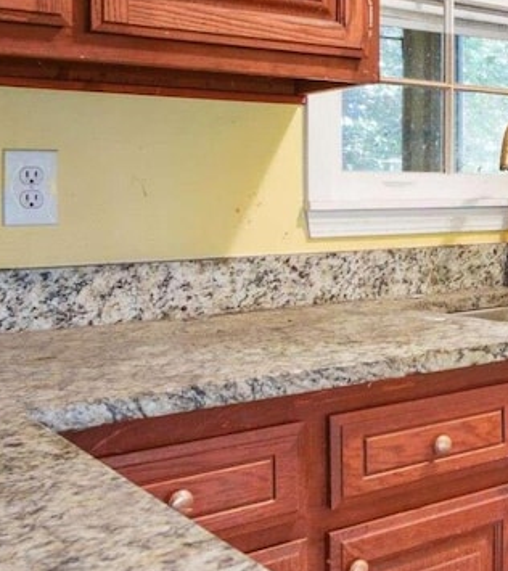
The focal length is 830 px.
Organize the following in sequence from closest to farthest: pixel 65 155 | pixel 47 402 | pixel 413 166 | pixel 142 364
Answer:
1. pixel 47 402
2. pixel 142 364
3. pixel 65 155
4. pixel 413 166

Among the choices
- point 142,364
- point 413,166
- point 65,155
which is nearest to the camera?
point 142,364

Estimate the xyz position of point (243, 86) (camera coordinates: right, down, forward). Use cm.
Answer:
(-2, -38, 158)

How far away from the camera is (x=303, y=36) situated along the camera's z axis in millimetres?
1343

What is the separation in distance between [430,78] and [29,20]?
113cm

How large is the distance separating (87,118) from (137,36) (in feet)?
1.12

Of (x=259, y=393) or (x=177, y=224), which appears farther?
(x=177, y=224)

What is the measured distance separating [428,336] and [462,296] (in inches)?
21.8

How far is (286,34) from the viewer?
1330mm

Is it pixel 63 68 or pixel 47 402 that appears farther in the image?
pixel 63 68

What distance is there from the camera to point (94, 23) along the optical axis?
118 centimetres

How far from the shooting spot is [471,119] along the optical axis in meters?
2.06

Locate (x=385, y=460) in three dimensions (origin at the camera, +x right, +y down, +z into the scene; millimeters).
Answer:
(195, 256, 1255)

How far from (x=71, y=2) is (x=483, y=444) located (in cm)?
92

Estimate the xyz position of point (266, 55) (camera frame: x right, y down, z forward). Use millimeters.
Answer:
(19, -377, 1336)

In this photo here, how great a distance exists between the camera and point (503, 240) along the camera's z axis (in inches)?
79.8

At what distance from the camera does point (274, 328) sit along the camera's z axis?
1449 mm

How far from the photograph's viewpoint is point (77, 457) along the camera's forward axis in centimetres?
80

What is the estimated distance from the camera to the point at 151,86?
4.88ft

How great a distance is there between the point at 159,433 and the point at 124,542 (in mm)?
494

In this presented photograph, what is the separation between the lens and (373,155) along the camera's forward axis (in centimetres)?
192

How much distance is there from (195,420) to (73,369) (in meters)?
0.19
